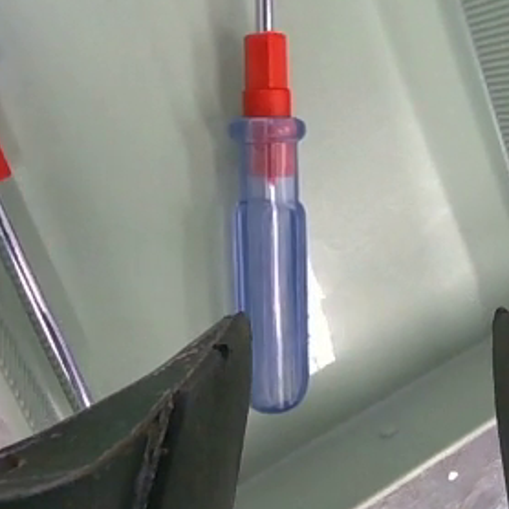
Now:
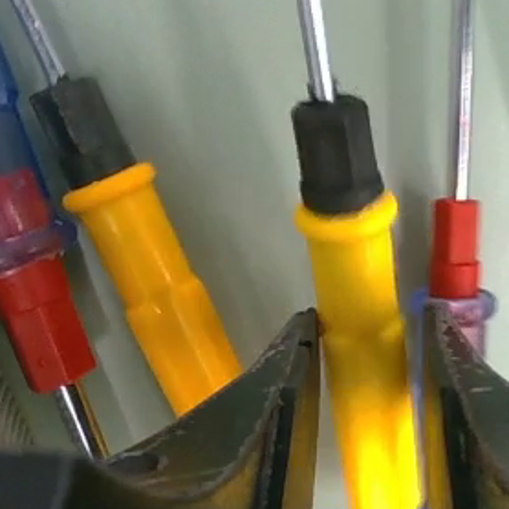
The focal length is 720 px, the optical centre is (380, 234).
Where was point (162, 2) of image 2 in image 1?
out of view
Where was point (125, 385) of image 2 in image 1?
[43, 199]
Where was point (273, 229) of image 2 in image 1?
[164, 68]
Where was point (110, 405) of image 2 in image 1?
[31, 216]
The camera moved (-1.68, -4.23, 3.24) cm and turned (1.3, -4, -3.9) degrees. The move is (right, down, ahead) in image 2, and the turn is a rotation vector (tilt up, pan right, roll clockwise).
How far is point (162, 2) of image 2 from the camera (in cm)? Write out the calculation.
In image 1: out of view, so can't triangulate
Estimated depth ≈ 14.8 cm
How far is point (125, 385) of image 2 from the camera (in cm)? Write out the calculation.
In image 1: (43, 199)
Lens distortion: small
With the camera's turn undone = (43, 199) rotated by (-1.3, 4, 3.9) degrees = (105, 196)
Disparity in y = 196 − 385 = -189 px
Pixels from centre = 196 − 234 = -38 px
Depth = (focal length × move down − pixels from centre × move ahead) ÷ disparity = (720 × (-4.23) − (-38) × 3.24) ÷ (-189) = (-3045.6 − (-123.12)) ÷ (-189) = -2922.48 ÷ (-189) = 15.5 cm
